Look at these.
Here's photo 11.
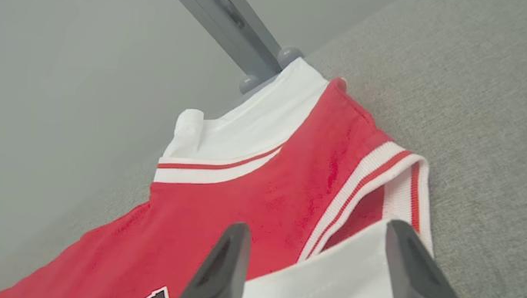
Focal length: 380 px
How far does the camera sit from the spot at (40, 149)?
739mm
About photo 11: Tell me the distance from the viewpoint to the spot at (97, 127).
702mm
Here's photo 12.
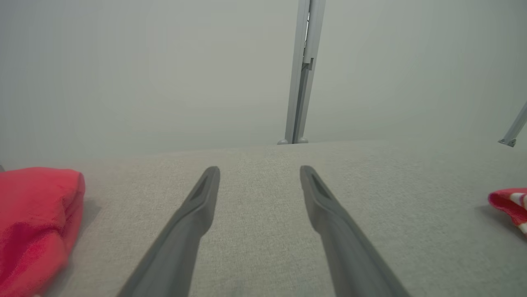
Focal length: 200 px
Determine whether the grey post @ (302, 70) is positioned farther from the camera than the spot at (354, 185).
yes
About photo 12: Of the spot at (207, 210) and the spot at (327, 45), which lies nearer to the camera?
the spot at (207, 210)
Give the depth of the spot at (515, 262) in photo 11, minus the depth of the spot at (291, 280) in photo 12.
-39mm
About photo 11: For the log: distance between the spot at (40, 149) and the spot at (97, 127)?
126mm
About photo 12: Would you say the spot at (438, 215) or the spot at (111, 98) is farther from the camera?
the spot at (111, 98)
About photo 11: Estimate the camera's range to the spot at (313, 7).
544mm
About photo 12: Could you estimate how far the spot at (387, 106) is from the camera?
707mm
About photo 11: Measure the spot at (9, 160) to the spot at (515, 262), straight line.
844mm
